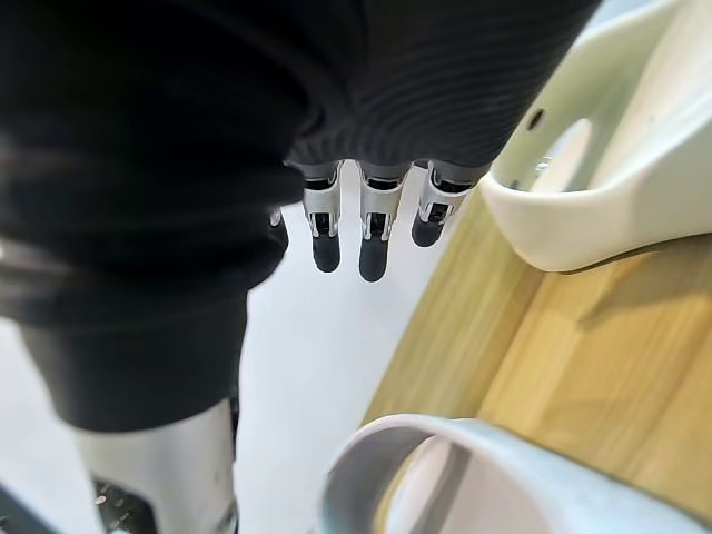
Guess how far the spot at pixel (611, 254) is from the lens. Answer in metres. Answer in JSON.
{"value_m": 0.16}
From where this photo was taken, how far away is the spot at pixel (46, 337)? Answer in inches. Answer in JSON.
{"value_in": 2}
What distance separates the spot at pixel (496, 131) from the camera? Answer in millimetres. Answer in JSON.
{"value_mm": 70}
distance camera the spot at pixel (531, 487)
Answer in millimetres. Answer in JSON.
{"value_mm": 76}
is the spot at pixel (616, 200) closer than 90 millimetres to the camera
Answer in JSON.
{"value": false}
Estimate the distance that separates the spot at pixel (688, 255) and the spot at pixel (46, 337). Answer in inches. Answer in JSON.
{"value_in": 8}
